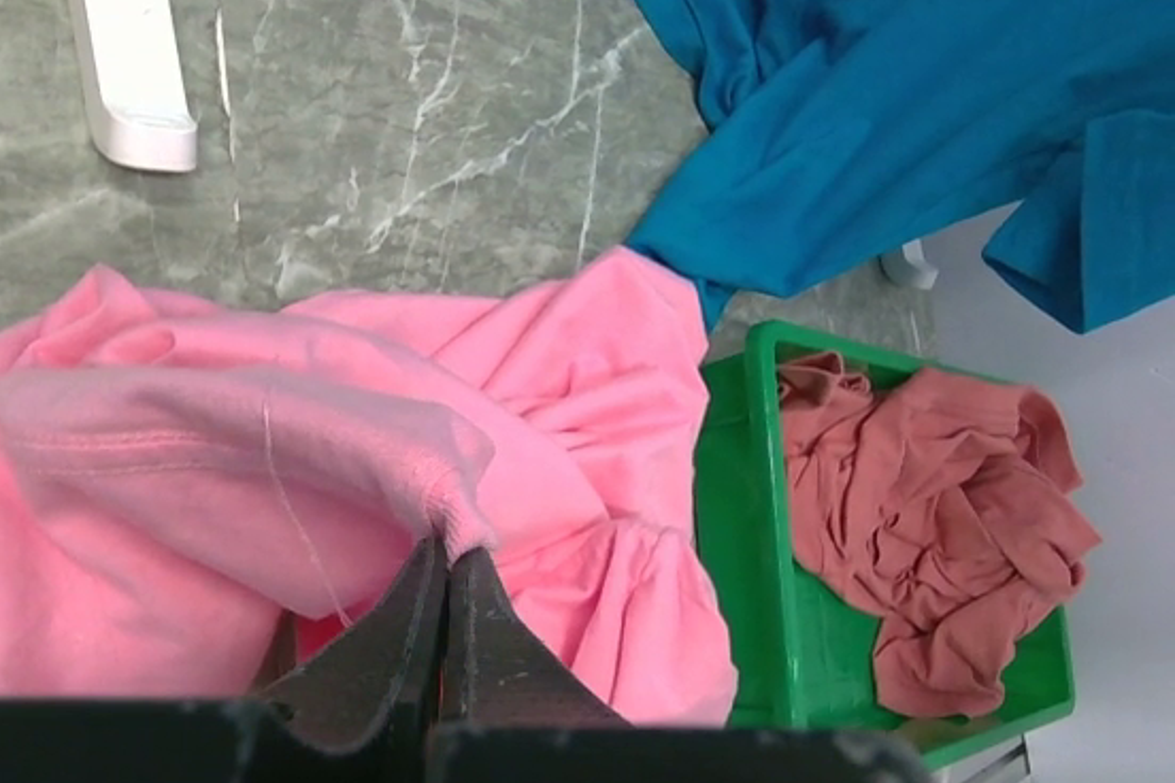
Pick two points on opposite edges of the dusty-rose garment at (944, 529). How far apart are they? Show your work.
Actual span ≈ 23.4 cm
Edges: (930, 369), (962, 713)
Apparent span = √((962 − 930)² + (713 − 369)²) = 345 px
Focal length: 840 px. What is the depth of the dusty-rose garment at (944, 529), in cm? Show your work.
Distance from the camera = focal length × actual span / apparent span = 840 × 23.4 / 345 = 57.0 cm
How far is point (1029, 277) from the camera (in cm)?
40.6
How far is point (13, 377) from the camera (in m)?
0.211
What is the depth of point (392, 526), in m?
0.173
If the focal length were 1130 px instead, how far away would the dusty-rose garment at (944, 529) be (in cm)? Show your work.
Distance from the camera = focal length × actual span / apparent span = 1130 × 23.4 / 345 = 76.6 cm
